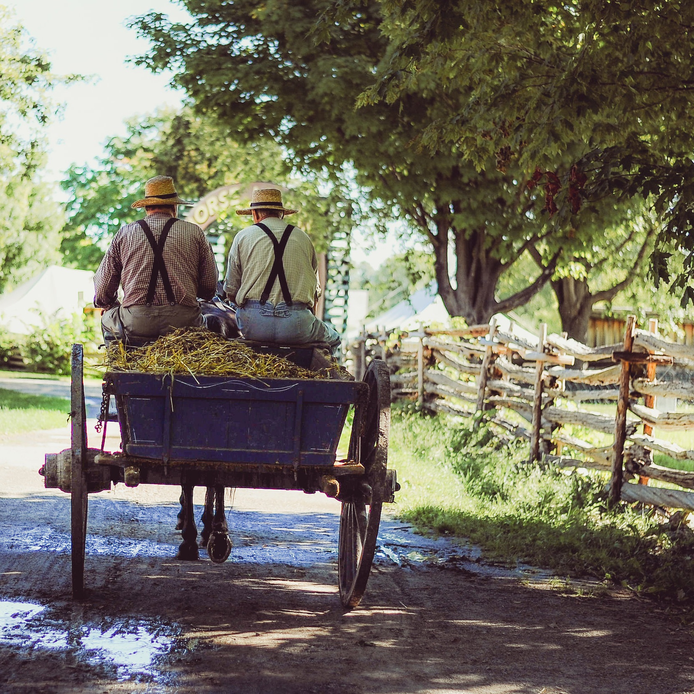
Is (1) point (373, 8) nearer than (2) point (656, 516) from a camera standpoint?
No

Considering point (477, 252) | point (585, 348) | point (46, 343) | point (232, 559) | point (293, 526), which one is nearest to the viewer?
point (232, 559)

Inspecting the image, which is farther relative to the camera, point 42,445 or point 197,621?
point 42,445

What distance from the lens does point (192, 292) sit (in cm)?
626

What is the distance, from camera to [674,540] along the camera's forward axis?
7719mm

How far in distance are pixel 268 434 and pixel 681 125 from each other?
4771 millimetres

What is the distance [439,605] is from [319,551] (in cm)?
160

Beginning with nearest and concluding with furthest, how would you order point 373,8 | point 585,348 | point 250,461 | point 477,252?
point 250,461
point 585,348
point 373,8
point 477,252

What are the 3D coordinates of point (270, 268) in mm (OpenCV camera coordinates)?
(-502, -515, 6195)

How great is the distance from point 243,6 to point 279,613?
16418mm

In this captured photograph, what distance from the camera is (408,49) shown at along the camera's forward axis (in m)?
6.99

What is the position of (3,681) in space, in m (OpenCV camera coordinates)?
(-1.49, 1.46, 4.11)

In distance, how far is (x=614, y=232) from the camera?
22844 mm

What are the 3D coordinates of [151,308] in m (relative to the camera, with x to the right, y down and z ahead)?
(-1.26, -0.25, 6.09)

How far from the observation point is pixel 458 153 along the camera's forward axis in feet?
62.1

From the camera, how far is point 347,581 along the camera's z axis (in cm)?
580

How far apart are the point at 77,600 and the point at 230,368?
1.60 metres

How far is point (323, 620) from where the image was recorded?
17.7 feet

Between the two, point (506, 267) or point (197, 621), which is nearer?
point (197, 621)

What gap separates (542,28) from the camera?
29.6 feet

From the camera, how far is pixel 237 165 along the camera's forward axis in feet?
87.0

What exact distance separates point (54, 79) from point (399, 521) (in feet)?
40.8

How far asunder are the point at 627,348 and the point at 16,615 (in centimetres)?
646
